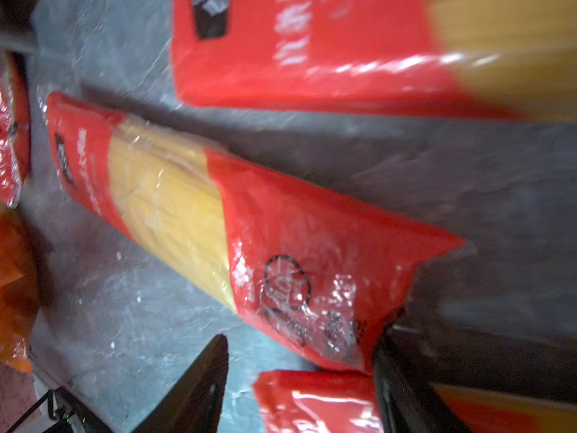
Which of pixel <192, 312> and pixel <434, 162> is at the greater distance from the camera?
As for pixel <192, 312> and pixel <434, 162>, the farther away is pixel <192, 312>.

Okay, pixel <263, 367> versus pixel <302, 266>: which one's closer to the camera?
Pixel <263, 367> and pixel <302, 266> differ in depth, and the closer of them is pixel <302, 266>.

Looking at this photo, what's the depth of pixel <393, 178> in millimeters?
Pixel <393, 178> appears at a camera distance of 94 millimetres.

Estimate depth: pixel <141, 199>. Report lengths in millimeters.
The distance from the camera to pixel <141, 199> is 139 millimetres.

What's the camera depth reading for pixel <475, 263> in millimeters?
Pixel <475, 263> lies at roughly 85 millimetres from the camera.

